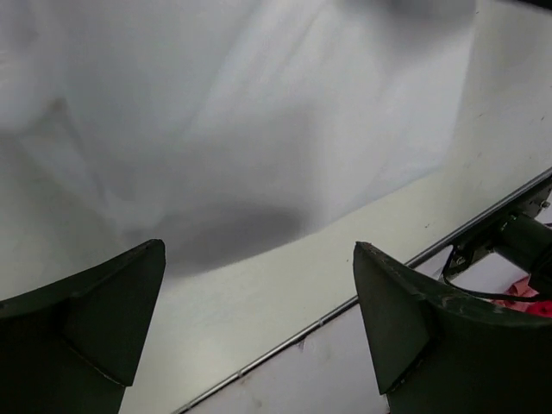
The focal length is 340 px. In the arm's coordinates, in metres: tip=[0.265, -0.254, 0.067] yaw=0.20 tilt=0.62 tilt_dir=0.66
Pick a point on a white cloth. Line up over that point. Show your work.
White cloth: pixel (221, 127)
Going straight down, the gripper lands at: (204, 188)
Error right in the image ≈ 0.013 m
Error up in the image ≈ 0.033 m
Image right, in the arm's axes = (cos(yaw), sin(yaw)) = (cos(0.20), sin(0.20)) = (0.980, 0.199)
Image up, in the arm's axes = (-sin(yaw), cos(yaw)) = (-0.199, 0.980)
Move = error right × image right + error up × image up = 0.013 × (0.980, 0.199) + 0.033 × (-0.199, 0.980) = (0.006, 0.035) m
New position = tip + move = (0.265, -0.254) + (0.006, 0.035) = (0.271, -0.219) m
Distance to move = √(0.006² + 0.035²) = 0.036 m
Lined up to begin with (within 0.02 m)? 0.036 ≥ 0.02, so no
